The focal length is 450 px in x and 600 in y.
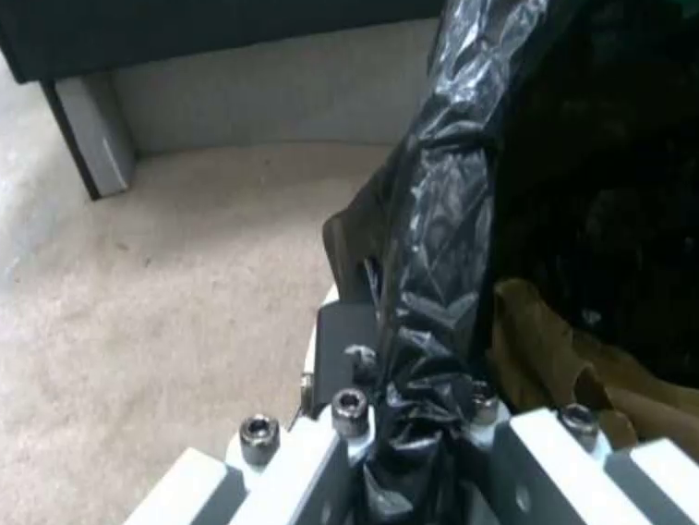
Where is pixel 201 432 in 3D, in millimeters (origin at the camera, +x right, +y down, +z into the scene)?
(-162, 138, 479)

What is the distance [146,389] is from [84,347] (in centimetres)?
12.7

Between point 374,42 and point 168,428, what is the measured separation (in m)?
0.538

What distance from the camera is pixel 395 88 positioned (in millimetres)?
787

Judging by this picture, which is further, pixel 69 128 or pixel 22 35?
pixel 69 128

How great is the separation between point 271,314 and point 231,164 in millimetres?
334

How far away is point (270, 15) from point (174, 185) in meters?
0.312

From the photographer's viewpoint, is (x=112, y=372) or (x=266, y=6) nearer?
(x=112, y=372)

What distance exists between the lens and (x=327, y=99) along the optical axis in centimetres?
81.0

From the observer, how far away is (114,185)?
0.799 meters

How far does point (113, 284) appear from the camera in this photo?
0.653 meters

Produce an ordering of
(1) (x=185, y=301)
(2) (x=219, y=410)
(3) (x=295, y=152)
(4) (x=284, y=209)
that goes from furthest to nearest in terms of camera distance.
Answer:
(3) (x=295, y=152) > (4) (x=284, y=209) > (1) (x=185, y=301) > (2) (x=219, y=410)

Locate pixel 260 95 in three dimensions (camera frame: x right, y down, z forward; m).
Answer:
(-0.162, -0.225, 0.815)

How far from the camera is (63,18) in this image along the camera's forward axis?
0.631 meters

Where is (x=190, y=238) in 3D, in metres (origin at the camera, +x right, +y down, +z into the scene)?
(-0.252, -0.028, 0.701)

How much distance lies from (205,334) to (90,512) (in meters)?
0.196

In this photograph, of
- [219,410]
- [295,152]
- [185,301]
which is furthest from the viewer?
[295,152]

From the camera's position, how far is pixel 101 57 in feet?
2.166

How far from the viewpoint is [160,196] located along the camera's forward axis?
0.790m

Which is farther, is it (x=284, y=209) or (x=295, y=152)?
(x=295, y=152)

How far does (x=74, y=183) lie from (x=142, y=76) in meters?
0.221

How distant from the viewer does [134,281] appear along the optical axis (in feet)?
2.135

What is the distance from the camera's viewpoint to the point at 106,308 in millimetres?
622
